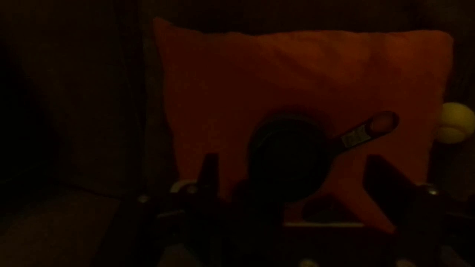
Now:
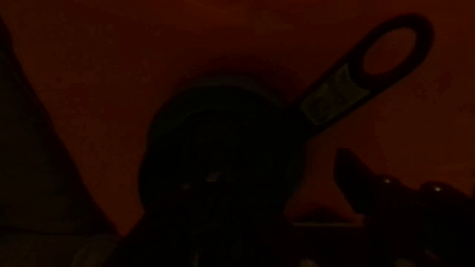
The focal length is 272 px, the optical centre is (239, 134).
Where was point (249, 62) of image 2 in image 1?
[308, 107]
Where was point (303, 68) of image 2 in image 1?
[336, 116]
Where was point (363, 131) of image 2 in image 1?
[361, 155]
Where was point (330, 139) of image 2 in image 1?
[342, 156]
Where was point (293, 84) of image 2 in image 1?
[329, 123]
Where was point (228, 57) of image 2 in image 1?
[298, 103]
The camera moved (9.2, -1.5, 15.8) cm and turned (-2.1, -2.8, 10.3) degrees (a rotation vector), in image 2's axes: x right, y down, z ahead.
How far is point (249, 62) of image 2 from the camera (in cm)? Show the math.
Same point in image 1: (308, 107)
Lens distortion: small
Corrected for the turn = (308, 107) rotated by (2.1, 2.8, -10.3) degrees = (316, 83)
Parallax in x = 316 − 249 = 67 px
Pixels from centre = 316 − 239 = 77 px
Depth = (focal length × move right − pixels from centre × move ahead) / parallax = (272 × 9.2 − 77 × 15.8) / 67 = (2502.4 − 1216.6) / 67 = 1285.8 / 67 = 19.2 cm
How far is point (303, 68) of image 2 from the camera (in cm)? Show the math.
Same point in image 1: (336, 116)
Lens distortion: small
Corrected for the turn = (336, 116) rotated by (2.1, 2.8, -10.3) degrees = (346, 87)
Parallax in x = 346 − 303 = 43 px
Pixels from centre = 346 − 239 = 107 px
Depth = (focal length × move right − pixels from centre × move ahead) / parallax = (272 × 9.2 − 107 × 15.8) / 43 = (2502.4 − 1690.6) / 43 = 811.8 / 43 = 18.9 cm
